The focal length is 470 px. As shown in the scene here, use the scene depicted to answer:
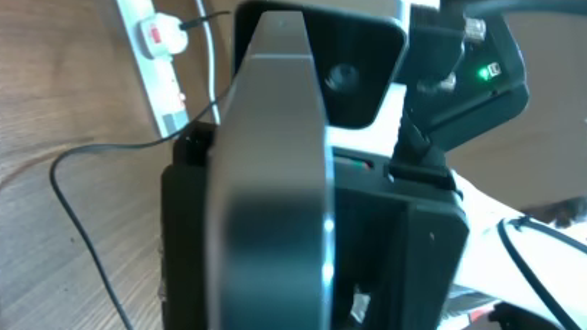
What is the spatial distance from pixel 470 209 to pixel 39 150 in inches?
12.86

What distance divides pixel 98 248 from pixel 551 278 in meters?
0.36

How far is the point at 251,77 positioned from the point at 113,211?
414 mm

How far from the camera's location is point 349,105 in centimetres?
14.1

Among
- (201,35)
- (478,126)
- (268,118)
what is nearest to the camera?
(268,118)

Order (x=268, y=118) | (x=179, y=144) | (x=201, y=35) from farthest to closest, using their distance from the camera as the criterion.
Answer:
(x=201, y=35), (x=179, y=144), (x=268, y=118)

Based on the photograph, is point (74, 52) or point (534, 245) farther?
point (74, 52)

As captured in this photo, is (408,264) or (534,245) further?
(534,245)

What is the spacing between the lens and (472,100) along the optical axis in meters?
0.21

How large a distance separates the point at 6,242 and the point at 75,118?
0.475 ft

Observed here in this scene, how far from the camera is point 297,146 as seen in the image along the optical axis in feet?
0.19

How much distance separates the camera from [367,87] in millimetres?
134

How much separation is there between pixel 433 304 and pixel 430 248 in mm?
16

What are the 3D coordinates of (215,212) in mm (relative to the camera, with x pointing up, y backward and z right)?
(-6, -54, -9)

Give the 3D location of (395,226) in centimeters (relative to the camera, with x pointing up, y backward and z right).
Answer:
(-1.9, -14.6, 3.2)

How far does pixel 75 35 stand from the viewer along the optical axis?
45.6 cm

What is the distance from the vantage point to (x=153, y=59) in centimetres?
56.4

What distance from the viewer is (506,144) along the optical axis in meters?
0.96

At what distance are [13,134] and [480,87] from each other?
0.33m

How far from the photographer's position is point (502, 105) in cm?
22.1

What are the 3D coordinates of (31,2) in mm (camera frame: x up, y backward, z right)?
(143, -403, -231)

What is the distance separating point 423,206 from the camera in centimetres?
14.0

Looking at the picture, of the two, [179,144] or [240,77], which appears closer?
[240,77]
